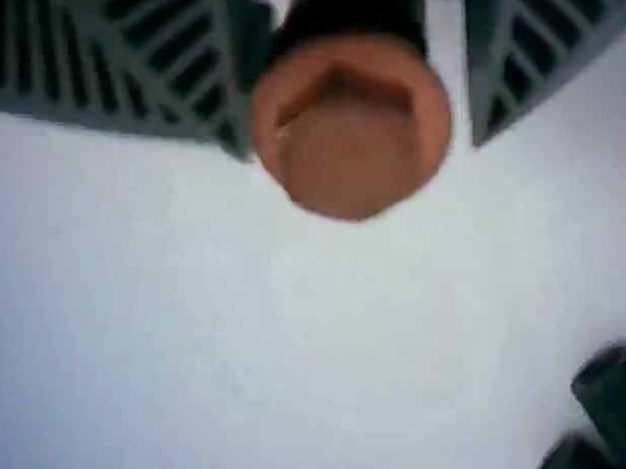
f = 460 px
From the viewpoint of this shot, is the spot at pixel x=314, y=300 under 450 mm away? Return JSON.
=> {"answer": true}
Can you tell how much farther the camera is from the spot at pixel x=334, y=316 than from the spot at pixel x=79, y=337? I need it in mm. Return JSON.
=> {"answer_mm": 33}
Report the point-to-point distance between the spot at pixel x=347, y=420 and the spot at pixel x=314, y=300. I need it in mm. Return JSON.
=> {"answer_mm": 59}
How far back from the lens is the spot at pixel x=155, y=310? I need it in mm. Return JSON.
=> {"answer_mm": 216}
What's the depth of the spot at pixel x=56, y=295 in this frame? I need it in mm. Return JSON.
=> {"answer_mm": 208}
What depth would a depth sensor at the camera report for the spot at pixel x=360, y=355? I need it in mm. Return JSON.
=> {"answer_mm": 231}
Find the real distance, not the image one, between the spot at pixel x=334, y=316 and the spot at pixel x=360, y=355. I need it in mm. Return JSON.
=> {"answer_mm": 23}
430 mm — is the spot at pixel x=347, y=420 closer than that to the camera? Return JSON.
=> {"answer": true}
